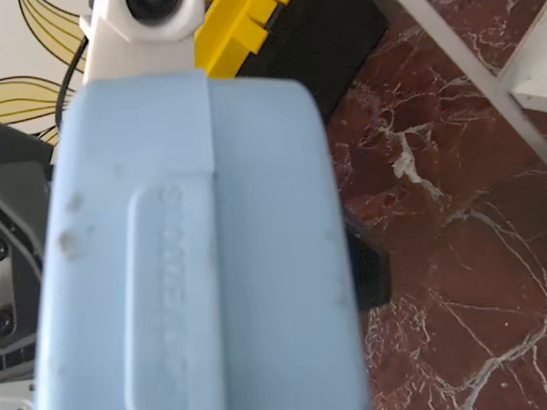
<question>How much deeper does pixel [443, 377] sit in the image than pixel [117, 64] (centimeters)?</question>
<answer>20.3 cm</answer>
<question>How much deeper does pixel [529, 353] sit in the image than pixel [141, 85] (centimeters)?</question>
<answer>27.9 cm</answer>
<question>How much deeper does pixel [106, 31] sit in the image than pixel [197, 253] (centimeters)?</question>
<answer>11.5 cm</answer>
